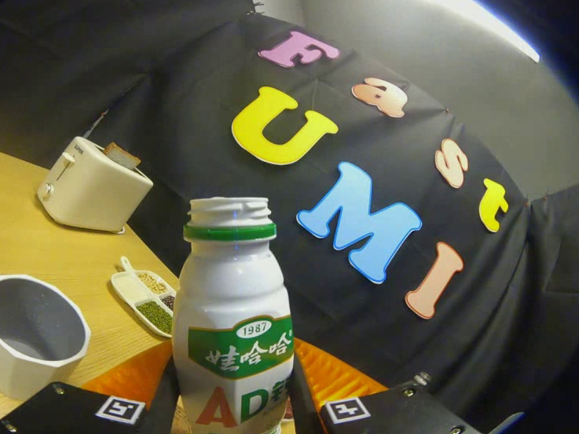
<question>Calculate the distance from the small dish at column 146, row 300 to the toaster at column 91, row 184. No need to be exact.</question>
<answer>~9 inches</answer>
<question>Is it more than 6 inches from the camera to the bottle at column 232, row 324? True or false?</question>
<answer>False</answer>
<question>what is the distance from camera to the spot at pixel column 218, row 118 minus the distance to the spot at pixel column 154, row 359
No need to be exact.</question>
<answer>~25 inches</answer>
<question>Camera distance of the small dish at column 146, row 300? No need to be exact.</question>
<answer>~11 inches</answer>
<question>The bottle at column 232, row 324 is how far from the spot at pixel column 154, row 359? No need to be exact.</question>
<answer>~2 inches</answer>
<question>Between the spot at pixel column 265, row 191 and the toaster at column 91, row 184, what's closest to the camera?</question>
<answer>The toaster at column 91, row 184</answer>
